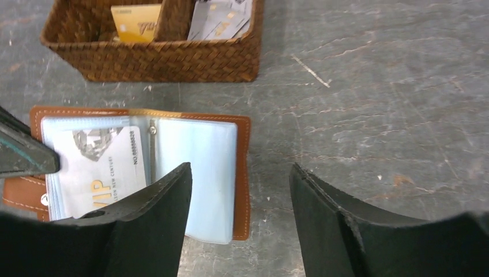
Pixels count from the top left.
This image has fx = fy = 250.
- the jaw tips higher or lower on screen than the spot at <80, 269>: Higher.
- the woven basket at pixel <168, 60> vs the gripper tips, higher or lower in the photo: Higher.
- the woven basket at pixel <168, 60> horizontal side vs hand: Left.
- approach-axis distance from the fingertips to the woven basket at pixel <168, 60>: 17.6 cm.
